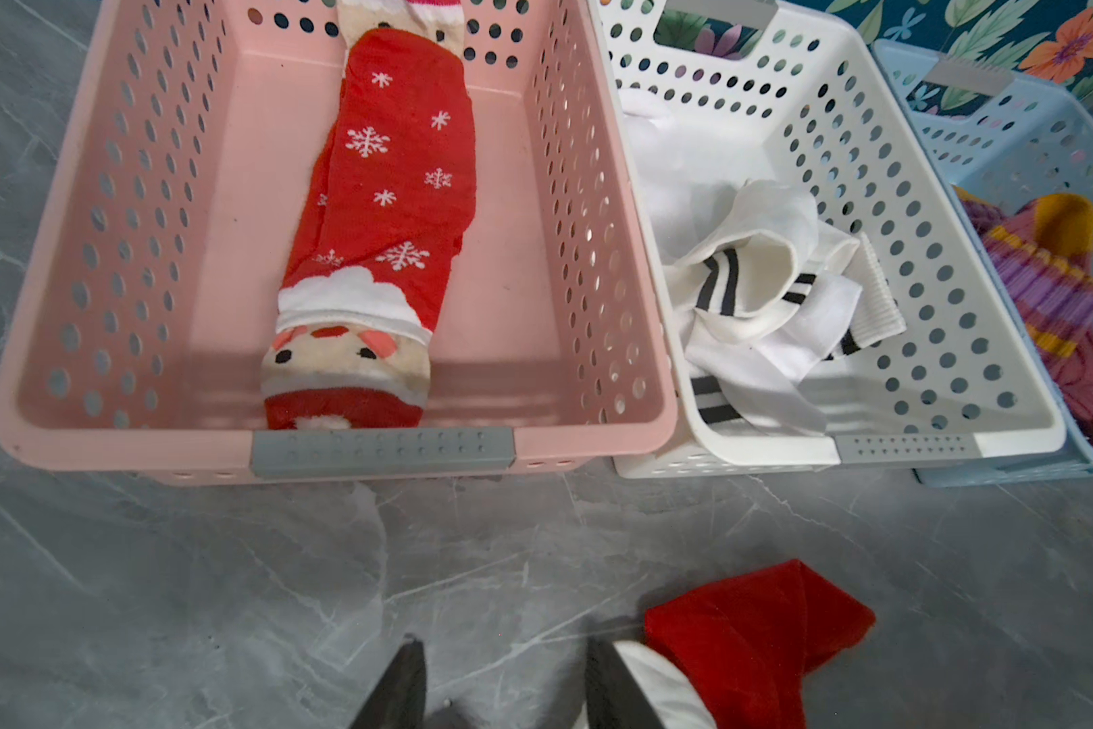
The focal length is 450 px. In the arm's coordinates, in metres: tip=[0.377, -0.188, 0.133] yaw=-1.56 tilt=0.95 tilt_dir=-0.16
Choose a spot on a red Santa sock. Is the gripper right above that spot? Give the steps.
Red Santa sock: pixel (394, 178)
Where the gripper would land: (451, 654)
Error right in the picture ≈ -0.051 m
Error up in the picture ≈ 0.224 m
Picture right, in the arm's axes = (cos(yaw), sin(yaw)) = (cos(-1.56), sin(-1.56)) = (0.011, -1.000)
Picture up, in the arm's axes = (-sin(yaw), cos(yaw)) = (1.000, 0.011)
Move = error right × picture right + error up × picture up = -0.051 × (0.011, -1.000) + 0.224 × (1.000, 0.011) = (0.223, 0.053) m
Target = tip + move = (0.377, -0.188) + (0.223, 0.053) = (0.600, -0.135) m
Length of the move = √(0.223² + 0.053²) = 0.229 m
Lined up (within 0.02 m)? 0.229 ≥ 0.02, so no
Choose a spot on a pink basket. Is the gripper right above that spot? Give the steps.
Pink basket: pixel (205, 110)
Where the gripper would land: (451, 654)
Error right in the picture ≈ -0.150 m
Error up in the picture ≈ 0.244 m
Picture right, in the arm's axes = (cos(yaw), sin(yaw)) = (cos(-1.56), sin(-1.56)) = (0.011, -1.000)
Picture up, in the arm's axes = (-sin(yaw), cos(yaw)) = (1.000, 0.011)
Move = error right × picture right + error up × picture up = -0.150 × (0.011, -1.000) + 0.244 × (1.000, 0.011) = (0.242, 0.153) m
Target = tip + move = (0.377, -0.188) + (0.242, 0.153) = (0.619, -0.035) m
Length of the move = √(0.242² + 0.153²) = 0.286 m
Lined up (within 0.02 m)? 0.286 ≥ 0.02, so no
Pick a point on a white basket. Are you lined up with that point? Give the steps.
White basket: pixel (794, 113)
Where the gripper would land: (451, 654)
Error right in the picture ≈ 0.243 m
Error up in the picture ≈ 0.355 m
Picture right, in the arm's axes = (cos(yaw), sin(yaw)) = (cos(-1.56), sin(-1.56)) = (0.011, -1.000)
Picture up, in the arm's axes = (-sin(yaw), cos(yaw)) = (1.000, 0.011)
Move = error right × picture right + error up × picture up = 0.243 × (0.011, -1.000) + 0.355 × (1.000, 0.011) = (0.358, -0.239) m
Target = tip + move = (0.377, -0.188) + (0.358, -0.239) = (0.735, -0.427) m
Length of the move = √(0.358² + (-0.239)²) = 0.430 m
Lined up (within 0.02 m)? 0.430 ≥ 0.02, so no
